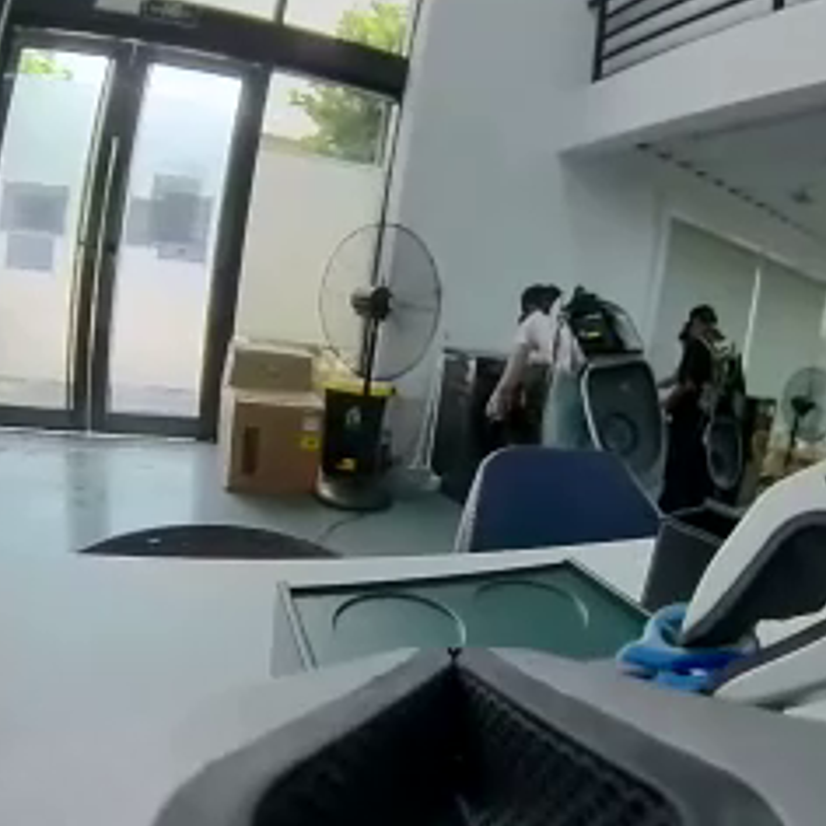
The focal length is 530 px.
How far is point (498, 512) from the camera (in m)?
0.79
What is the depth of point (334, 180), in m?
3.47
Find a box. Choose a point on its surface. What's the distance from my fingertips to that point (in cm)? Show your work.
Where the fingertips would meet: at (484, 631), depth ≈ 11.0 cm
Box: at (274, 435), depth ≈ 269.8 cm
Forward = object depth - fingertip depth = 269.8 - 11.0 = 258.8 cm
Right of the fingertips ≈ -92.4 cm
Down from the fingertips ≈ 19.2 cm
Total distance = √(forward² + right² + down²) = √(258.8² + (-92.4)² + 19.2²) = 275.5 cm
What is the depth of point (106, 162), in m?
2.83
